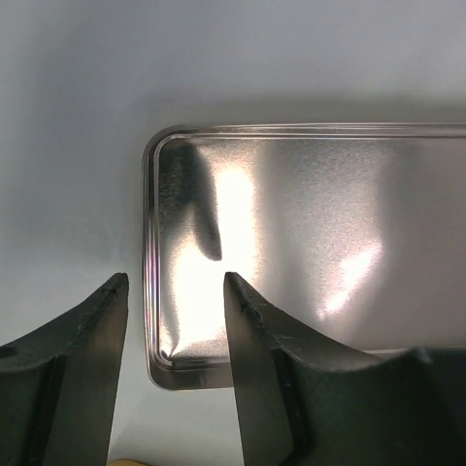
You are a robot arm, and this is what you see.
the tray at pixel column 353, row 223 approach depth from the jaw tips	0.9 inches
TCP lateral offset to the tray at pixel column 353, row 223	Right by 3.0 inches
